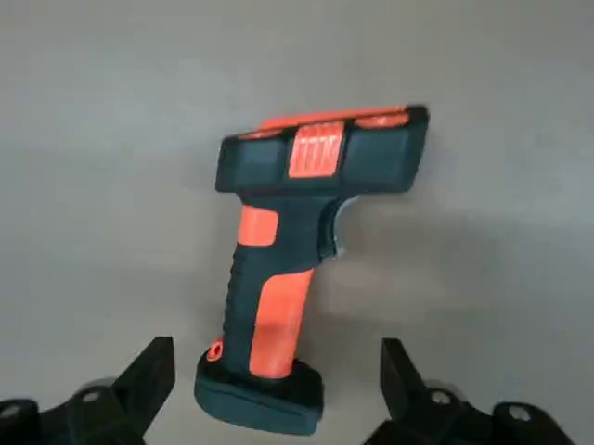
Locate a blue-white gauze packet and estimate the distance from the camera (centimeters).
no blue-white gauze packet visible
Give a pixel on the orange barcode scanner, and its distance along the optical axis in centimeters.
(x=297, y=250), 17.5 cm
